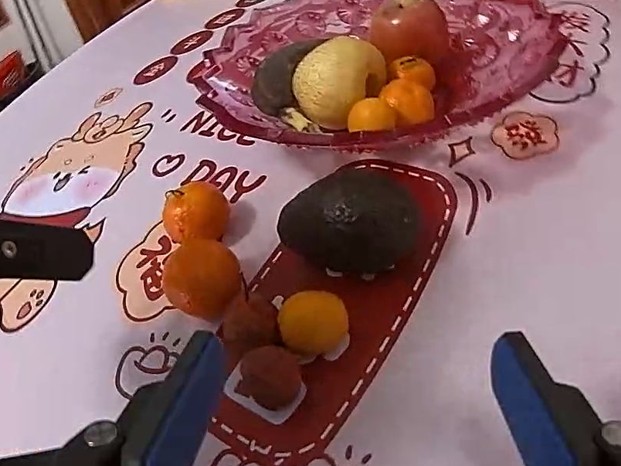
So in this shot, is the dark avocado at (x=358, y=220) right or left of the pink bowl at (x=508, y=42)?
Left.
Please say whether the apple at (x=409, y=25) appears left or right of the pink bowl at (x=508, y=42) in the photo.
Left.
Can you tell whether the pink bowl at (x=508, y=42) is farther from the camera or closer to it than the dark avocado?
Farther.
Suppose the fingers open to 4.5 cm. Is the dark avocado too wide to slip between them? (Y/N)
Y.
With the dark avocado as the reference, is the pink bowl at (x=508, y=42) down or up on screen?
Up.
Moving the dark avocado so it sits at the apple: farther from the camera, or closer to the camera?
Farther.
